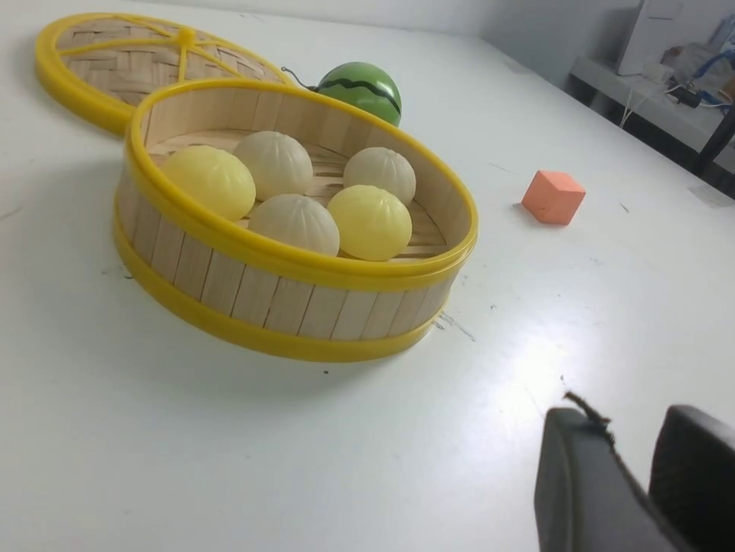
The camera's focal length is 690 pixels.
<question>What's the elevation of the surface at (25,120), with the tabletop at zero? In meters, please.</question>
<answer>It's 0.00 metres up.</answer>
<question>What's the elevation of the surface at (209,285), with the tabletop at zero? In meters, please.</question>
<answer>Its height is 0.03 metres.</answer>
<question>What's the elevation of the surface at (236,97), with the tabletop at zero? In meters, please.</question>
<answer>Its height is 0.05 metres.</answer>
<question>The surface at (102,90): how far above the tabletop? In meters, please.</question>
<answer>Its height is 0.02 metres.</answer>
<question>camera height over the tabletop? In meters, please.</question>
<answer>The camera is at 0.25 metres.</answer>
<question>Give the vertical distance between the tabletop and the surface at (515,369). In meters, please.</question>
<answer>Its height is 0.00 metres.</answer>
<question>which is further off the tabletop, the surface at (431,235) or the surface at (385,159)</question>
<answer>The surface at (385,159) is higher.</answer>
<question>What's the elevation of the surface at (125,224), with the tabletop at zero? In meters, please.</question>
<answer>It's 0.02 metres up.</answer>
